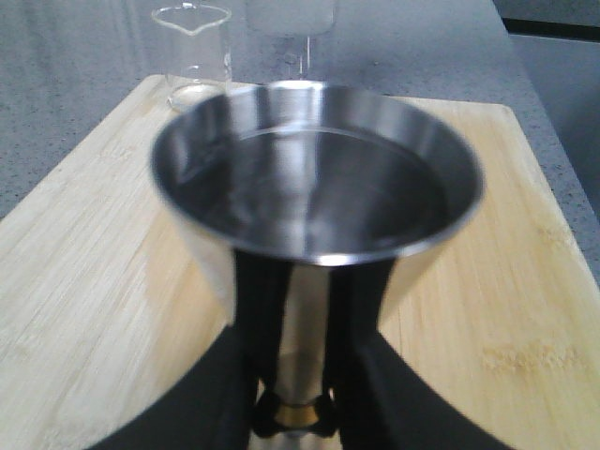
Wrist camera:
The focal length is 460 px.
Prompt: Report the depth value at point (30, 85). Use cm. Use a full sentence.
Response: Point (30, 85) appears at a camera distance of 38.4 centimetres.

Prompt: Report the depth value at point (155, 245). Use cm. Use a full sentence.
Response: Point (155, 245) appears at a camera distance of 21.7 centimetres.

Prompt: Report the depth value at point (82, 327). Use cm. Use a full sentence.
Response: Point (82, 327) appears at a camera distance of 18.0 centimetres.

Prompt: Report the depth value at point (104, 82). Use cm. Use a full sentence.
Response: Point (104, 82) appears at a camera distance of 39.4 centimetres.

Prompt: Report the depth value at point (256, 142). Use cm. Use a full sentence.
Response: Point (256, 142) appears at a camera distance of 10.6 centimetres.

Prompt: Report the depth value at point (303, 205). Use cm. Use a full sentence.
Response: Point (303, 205) appears at a camera distance of 11.4 centimetres.

